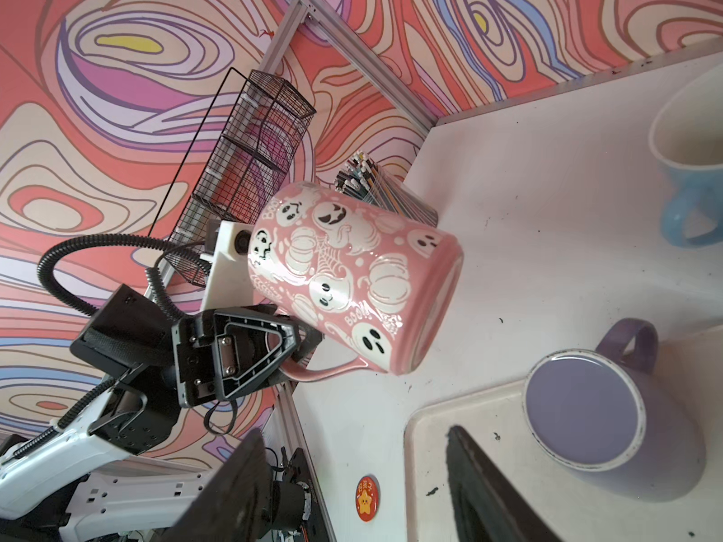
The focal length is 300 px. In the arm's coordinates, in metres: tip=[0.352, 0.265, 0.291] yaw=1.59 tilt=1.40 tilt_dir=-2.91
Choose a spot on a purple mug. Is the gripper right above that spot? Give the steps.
Purple mug: at (591, 418)
Where the gripper would land: (647, 541)
Error right in the picture ~ 0.025 m, ignoring height (the point only appears left of the landing spot because of the viewpoint)
Error up in the picture ~ 0.048 m
Picture right, in the arm's axes = (cos(yaw), sin(yaw)) = (cos(1.59), sin(1.59)) = (-0.019, 1.000)
Picture up, in the arm's axes = (-sin(yaw), cos(yaw)) = (-1.000, -0.019)
Move = error right * picture right + error up * picture up = 0.025 * (-0.019, 1.000) + 0.048 * (-1.000, -0.019) = (-0.048, 0.024) m
Target = tip + move = (0.352, 0.265) + (-0.048, 0.024) = (0.304, 0.289) m
Length of the move = sqrt((-0.048)**2 + 0.024**2) = 0.054 m
Lined up (within 0.02 m)? 0.054 >= 0.02, so no
